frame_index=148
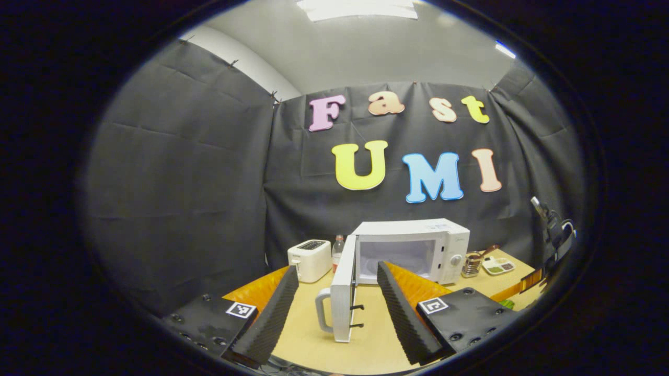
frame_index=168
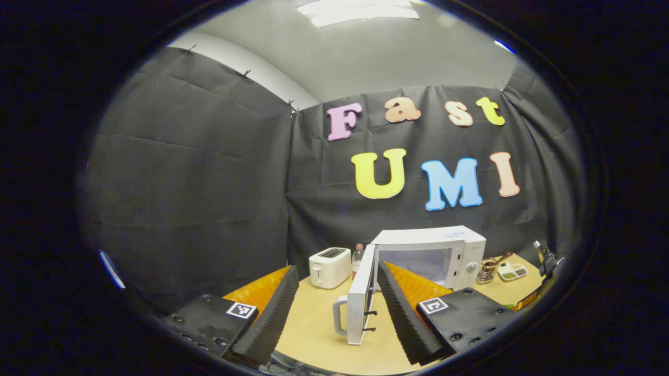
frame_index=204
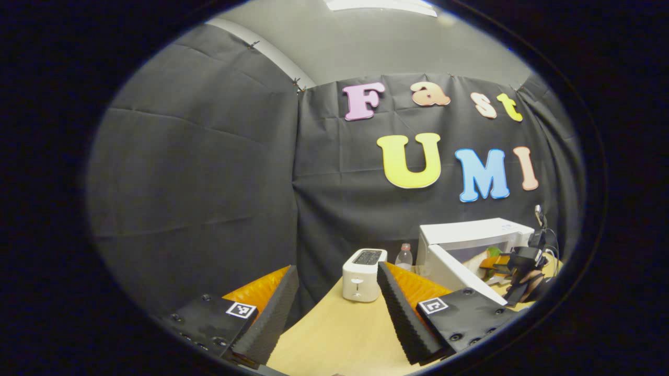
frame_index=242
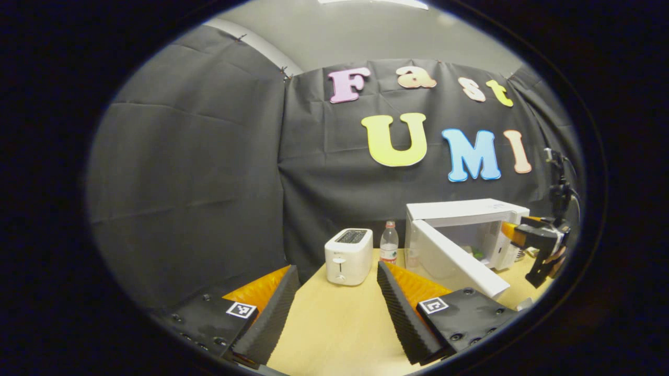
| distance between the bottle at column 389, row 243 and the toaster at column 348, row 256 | 16.7 cm |
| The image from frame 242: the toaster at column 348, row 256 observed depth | 47.3 cm |
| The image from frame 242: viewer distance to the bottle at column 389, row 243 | 54.5 cm |
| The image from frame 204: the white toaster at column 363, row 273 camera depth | 46.8 cm |
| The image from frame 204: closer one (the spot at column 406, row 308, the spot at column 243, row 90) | The spot at column 406, row 308 |
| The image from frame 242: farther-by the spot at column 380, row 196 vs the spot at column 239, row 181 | 13.1 cm |
